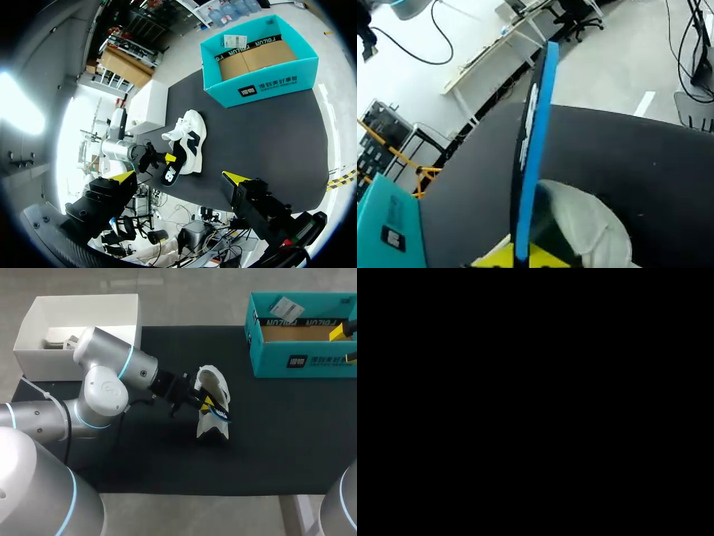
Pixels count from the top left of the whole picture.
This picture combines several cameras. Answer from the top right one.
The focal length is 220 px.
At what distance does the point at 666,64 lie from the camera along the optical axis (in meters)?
1.466

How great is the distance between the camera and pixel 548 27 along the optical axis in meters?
3.292

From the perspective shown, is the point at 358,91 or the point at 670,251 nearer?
the point at 670,251

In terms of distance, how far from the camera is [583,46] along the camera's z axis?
2700 mm

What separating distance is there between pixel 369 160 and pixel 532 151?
284.3 centimetres

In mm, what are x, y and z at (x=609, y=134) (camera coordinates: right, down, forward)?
(100, -2, 281)

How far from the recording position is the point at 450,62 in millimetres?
2729

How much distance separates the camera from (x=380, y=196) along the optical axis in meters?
0.407

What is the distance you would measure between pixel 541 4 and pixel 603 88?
6.212 feet

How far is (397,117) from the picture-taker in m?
2.212

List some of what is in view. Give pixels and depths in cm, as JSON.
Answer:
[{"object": "insole", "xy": [530, 153], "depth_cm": 9.3}]

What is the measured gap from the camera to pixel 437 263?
306 millimetres

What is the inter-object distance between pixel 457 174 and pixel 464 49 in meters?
2.758

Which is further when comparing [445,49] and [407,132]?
[445,49]

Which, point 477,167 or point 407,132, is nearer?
point 477,167

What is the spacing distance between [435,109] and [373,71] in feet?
3.486

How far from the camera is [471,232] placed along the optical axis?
312 millimetres

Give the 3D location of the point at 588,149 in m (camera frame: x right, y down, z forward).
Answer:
(0.071, 0.019, 0.286)
